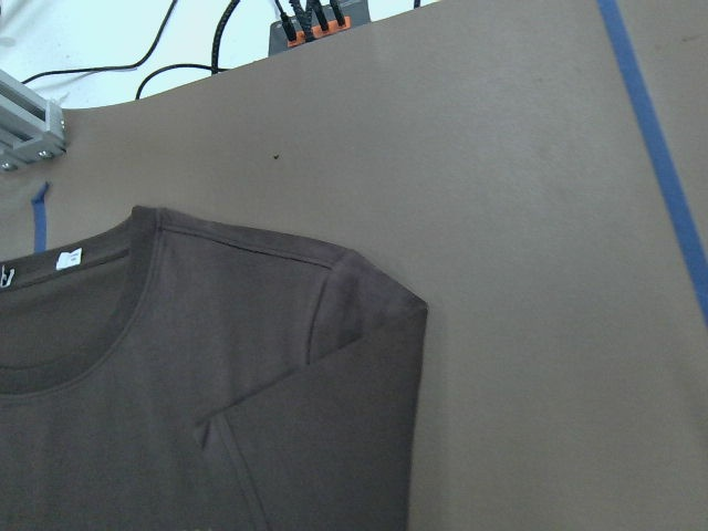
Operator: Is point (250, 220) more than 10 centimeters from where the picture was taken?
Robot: yes
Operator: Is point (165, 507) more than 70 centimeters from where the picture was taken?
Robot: no
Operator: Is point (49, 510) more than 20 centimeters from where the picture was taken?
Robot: yes
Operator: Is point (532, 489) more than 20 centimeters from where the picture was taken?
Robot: yes
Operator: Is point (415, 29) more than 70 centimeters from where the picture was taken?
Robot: no
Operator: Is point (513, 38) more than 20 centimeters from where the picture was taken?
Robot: yes
